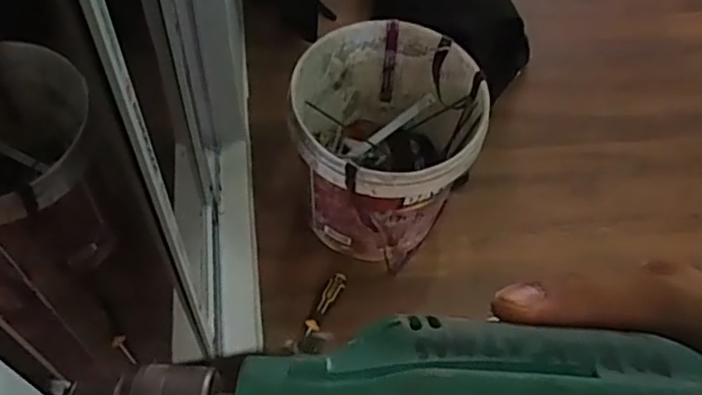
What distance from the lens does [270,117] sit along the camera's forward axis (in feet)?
4.447

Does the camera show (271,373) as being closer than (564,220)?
Yes

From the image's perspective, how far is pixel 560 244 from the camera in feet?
4.259

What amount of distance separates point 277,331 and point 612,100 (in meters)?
0.967

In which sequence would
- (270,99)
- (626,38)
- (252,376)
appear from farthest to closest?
(626,38), (270,99), (252,376)

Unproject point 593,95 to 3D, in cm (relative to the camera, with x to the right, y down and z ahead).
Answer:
(56.1, -23.8, 154.4)

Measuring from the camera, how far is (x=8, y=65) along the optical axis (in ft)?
3.381

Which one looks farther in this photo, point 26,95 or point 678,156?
point 678,156

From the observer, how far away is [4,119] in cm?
107.5

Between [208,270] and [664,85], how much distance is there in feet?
3.896

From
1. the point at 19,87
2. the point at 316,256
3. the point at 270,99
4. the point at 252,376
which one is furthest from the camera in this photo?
the point at 270,99

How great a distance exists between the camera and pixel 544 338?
0.553 feet

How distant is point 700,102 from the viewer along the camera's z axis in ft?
5.232

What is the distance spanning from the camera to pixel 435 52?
1.119 meters

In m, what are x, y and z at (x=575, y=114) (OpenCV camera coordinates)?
(0.505, -0.188, 1.501)

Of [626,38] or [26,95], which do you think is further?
[626,38]

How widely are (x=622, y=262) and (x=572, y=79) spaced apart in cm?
47.6

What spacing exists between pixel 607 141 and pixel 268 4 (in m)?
0.847

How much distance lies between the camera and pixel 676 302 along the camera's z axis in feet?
0.624

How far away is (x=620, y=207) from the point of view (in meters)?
1.348

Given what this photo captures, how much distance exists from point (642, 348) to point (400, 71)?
1034 mm

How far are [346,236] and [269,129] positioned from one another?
0.320m

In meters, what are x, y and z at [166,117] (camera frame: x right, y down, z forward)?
(-0.355, -0.154, 1.224)
